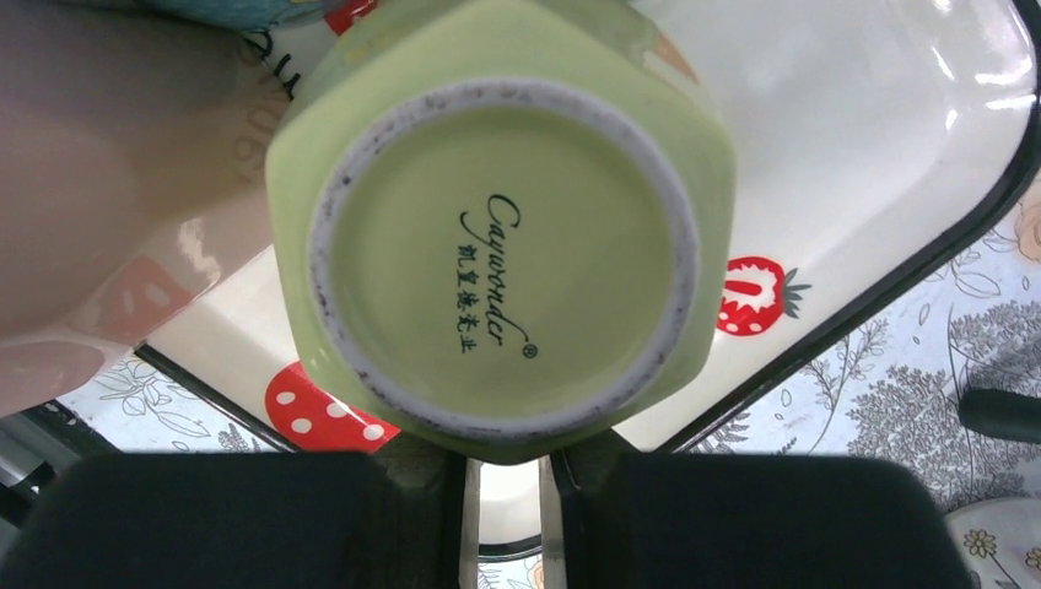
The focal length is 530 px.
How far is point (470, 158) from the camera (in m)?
0.069
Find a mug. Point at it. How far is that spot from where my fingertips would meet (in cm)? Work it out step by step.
Where the fingertips would meet: pixel (515, 366), depth ≈ 14.9 cm
Mug: pixel (500, 156), depth ≈ 6.9 cm
Forward = object depth - fingertip depth = 6.9 - 14.9 = -8.0 cm
Right of the fingertips ≈ -0.1 cm
Down from the fingertips ≈ -3.7 cm
Total distance = sqrt(forward^2 + right^2 + down^2) = sqrt((-8.0)^2 + (-0.1)^2 + (-3.7)^2) = 8.8 cm
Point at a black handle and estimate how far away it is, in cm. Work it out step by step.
Location: (999, 414)
Edge pixels: (997, 437), (1005, 392)
Span in the image = sqrt((1005 - 997)^2 + (437 - 392)^2) = 46 px
True span ≈ 1.7 cm
Distance = focal length * true span / span in the image = 530 * 1.7 / 46 = 19.6 cm
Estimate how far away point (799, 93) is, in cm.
16.2
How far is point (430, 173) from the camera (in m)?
0.070
